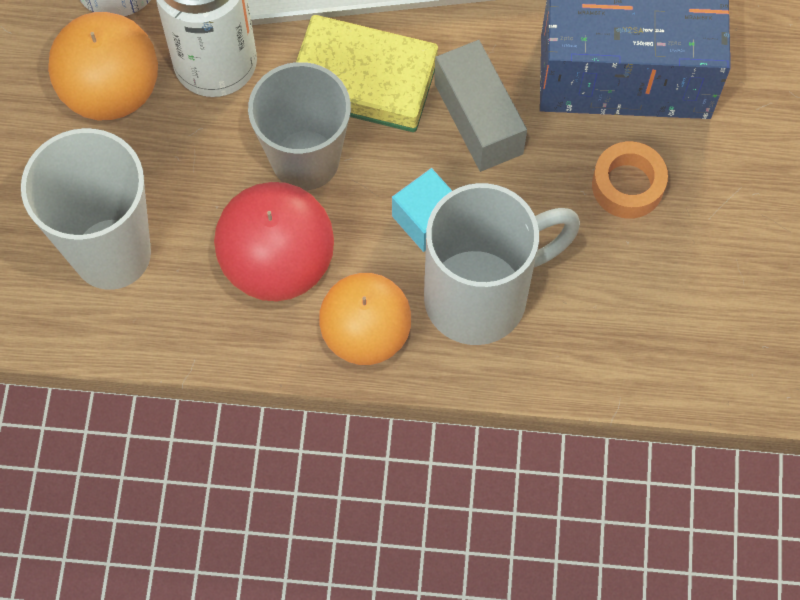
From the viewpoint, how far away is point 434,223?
1.022m

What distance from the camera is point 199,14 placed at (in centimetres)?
105.9

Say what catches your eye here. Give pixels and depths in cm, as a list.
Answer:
- block [418, 205]: 109.4 cm
- box [634, 57]: 108.9 cm

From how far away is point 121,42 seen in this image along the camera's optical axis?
1.103 meters

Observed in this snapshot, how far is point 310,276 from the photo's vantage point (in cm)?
106.3

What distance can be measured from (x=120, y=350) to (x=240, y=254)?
115mm

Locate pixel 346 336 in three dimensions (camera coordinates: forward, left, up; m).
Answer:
(1.046, 0.034, -0.024)

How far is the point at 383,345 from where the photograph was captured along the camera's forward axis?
3.445 feet

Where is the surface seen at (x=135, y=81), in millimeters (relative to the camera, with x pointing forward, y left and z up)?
(1109, 181, 149)

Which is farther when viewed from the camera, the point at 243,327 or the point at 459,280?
the point at 243,327

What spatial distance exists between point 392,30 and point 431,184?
0.481ft

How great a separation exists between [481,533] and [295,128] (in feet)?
2.846

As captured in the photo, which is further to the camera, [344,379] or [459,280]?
[344,379]

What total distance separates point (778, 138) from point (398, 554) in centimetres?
88.6

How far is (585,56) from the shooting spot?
1090 millimetres

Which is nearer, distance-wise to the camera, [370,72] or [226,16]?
[226,16]

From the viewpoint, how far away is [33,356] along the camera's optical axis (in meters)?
1.092

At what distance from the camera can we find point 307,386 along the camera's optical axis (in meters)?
1.084
